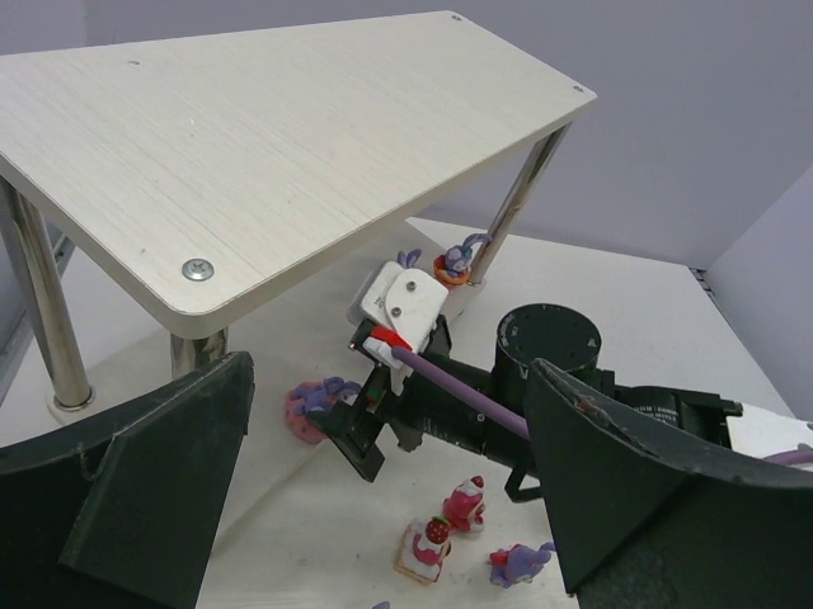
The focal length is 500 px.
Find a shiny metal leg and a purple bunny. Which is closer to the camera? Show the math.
Shiny metal leg: pixel (193, 354), depth ≈ 22.1 cm
Purple bunny: pixel (515, 565), depth ≈ 47.0 cm
Compare the depths: 22.1 < 47.0
Closer to the camera: shiny metal leg
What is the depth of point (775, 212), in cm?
97.1
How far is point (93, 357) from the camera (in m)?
0.53
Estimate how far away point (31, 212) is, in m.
0.28
